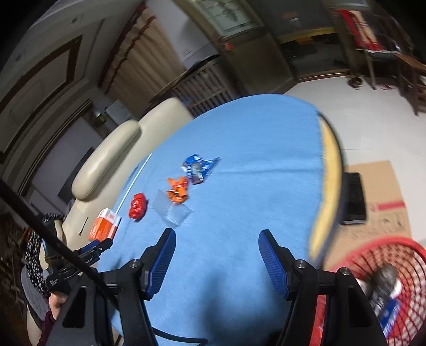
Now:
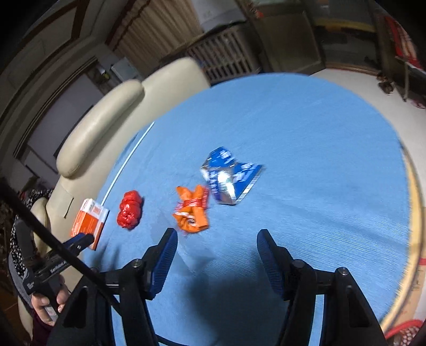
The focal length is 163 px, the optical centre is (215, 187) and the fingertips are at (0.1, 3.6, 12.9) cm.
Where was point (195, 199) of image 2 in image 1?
[179, 183]
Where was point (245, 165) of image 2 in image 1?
[209, 161]
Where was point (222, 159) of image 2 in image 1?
[195, 160]
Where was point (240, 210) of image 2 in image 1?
[206, 184]
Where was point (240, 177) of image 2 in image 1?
[206, 167]
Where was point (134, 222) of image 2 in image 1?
[141, 213]
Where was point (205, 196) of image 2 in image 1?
[185, 182]
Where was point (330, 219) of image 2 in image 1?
[259, 171]
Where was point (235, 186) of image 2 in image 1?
[202, 173]
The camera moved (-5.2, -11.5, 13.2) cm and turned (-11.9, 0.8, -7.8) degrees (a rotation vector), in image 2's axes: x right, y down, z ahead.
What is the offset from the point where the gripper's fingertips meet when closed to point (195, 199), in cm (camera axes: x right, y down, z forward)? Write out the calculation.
Match in image 1: (179, 183)
Lens distortion: small
Corrected for the turn = (179, 183) rotated by (11.9, -0.8, 7.8) degrees = (179, 143)
Parallax in y = 143 − 199 = -56 px
Pixels from centre = 143 − 187 = -44 px
Depth = (focal length × move down − pixels from centre × move ahead) / parallax = (163 × (-11.5) − (-44) × 13.2) / (-56) = (-1874.5 − (-580.8)) / (-56) = -1293.7 / (-56) = 23.1 cm
Right of the camera = (x − centre x) × depth / focal length = (195 − 215) × 23.1 / 163 = -2.8 cm
Down from the camera = (y − centre y) × depth / focal length = (199 − 187) × 23.1 / 163 = 1.7 cm
Offset = (right, down, depth) − fingertips = (-2.8, 1.7, 23.1) − (0.1, 3.6, 12.9) = (-2.9, -1.9, 10.2) cm
Between the fingers? no
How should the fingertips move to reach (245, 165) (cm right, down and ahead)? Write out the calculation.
Match in image 1: (209, 161)
Lens distortion: small
Corrected for the turn = (209, 161) rotated by (11.9, -0.8, 7.8) degrees = (212, 124)
Parallax in y = 124 − 165 = -41 px
Pixels from centre = 124 − 187 = -63 px
Depth = (focal length × move down − pixels from centre × move ahead) / parallax = (163 × (-11.5) − (-63) × 13.2) / (-41) = (-1874.5 − (-831.6)) / (-41) = -1042.9 / (-41) = 25.4 cm
Right of the camera ≈ 4.9 cm
Down from the camera ≈ -3.3 cm
Offset = (right, down, depth) − fingertips = (4.9, -3.3, 25.4) − (0.1, 3.6, 12.9) = (4.8, -6.9, 12.5) cm
Between the fingers? no
